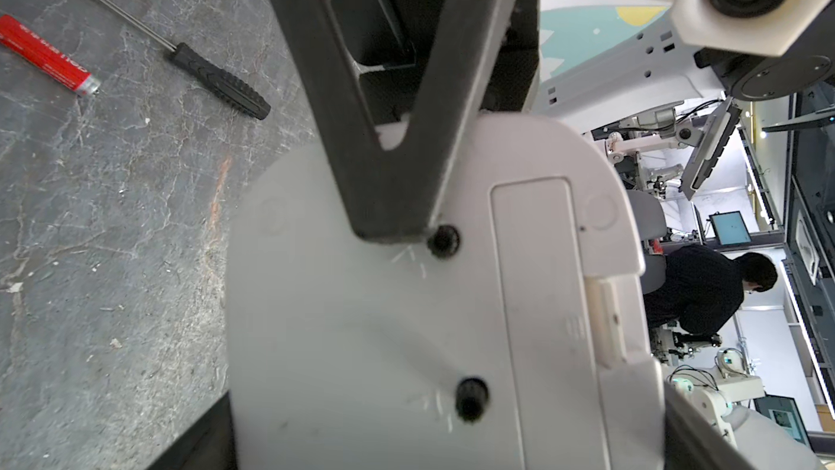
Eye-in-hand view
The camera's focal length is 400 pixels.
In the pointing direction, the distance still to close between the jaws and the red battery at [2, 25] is 0.154 m.
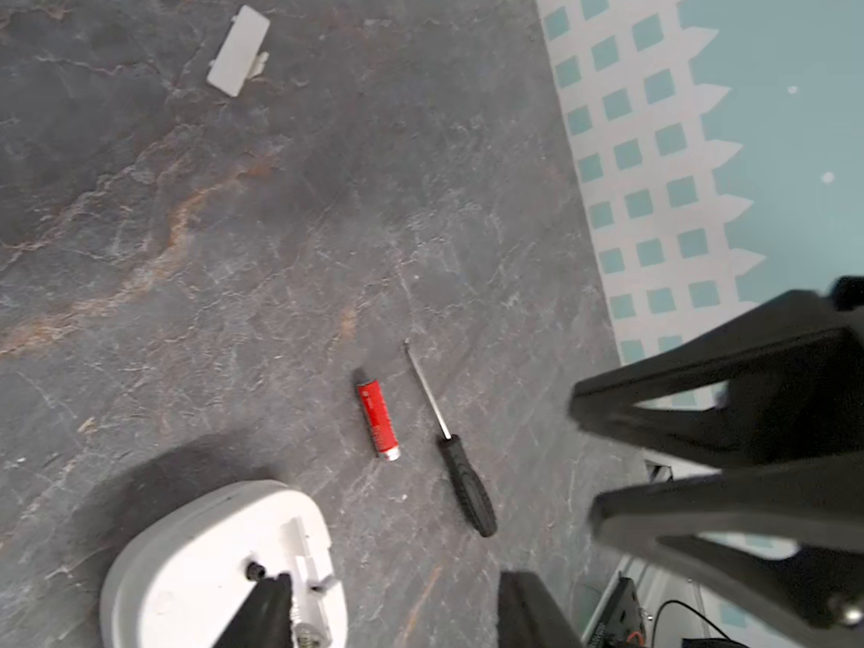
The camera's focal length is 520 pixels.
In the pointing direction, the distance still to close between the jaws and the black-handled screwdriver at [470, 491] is 0.210 m.
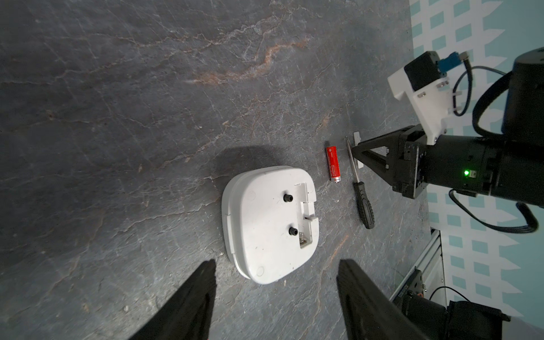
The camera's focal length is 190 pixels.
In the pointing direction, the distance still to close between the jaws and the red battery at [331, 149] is 0.181 m.
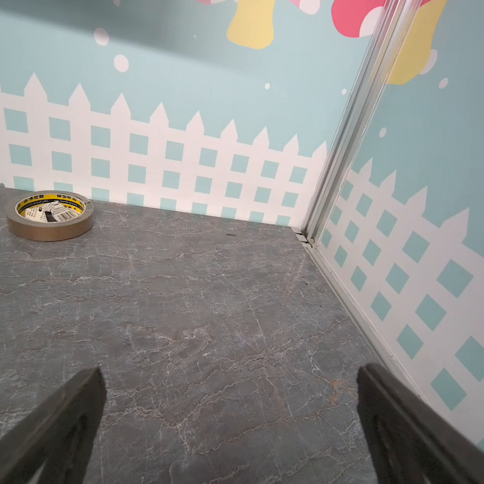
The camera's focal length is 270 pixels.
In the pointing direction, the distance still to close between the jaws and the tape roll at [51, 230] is 0.244 m.
